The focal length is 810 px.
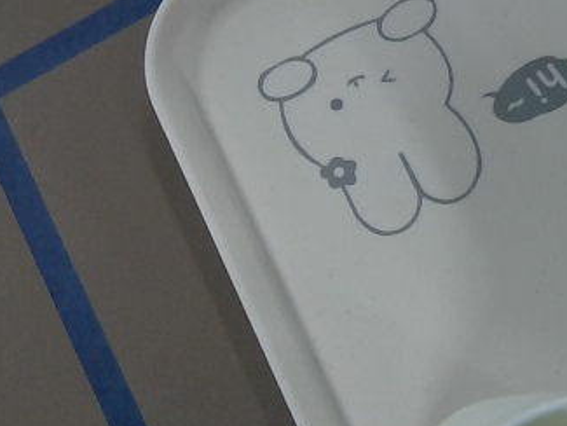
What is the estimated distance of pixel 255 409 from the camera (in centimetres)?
24.2

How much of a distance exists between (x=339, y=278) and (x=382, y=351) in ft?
0.080

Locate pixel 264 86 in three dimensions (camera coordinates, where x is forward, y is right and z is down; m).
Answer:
(0.249, -0.006, -0.039)

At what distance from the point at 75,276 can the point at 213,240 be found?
4.8cm

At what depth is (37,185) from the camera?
261mm

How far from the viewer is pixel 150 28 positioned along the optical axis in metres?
0.246

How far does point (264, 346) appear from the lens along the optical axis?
231 millimetres

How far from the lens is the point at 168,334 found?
0.249m

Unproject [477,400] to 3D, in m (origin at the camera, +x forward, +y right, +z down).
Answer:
(0.229, 0.054, 0.053)

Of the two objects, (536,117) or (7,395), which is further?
(7,395)

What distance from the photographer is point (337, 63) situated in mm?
246

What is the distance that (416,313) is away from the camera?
0.770 ft

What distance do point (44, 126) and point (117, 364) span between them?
0.078 m

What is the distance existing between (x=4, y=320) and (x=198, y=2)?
11.3 centimetres

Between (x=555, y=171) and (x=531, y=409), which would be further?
(x=555, y=171)

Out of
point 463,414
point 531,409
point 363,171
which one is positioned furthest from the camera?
point 363,171

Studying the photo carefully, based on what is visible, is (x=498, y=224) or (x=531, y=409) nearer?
(x=531, y=409)

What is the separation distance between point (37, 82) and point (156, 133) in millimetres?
43

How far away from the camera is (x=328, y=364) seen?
23.7cm

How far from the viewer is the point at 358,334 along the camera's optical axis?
0.237 metres

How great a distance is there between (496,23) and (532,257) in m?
0.071

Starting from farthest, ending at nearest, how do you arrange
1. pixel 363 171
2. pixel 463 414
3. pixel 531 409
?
pixel 363 171
pixel 463 414
pixel 531 409

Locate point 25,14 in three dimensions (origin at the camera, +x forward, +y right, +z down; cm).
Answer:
(26.8, -8.4, -6.5)
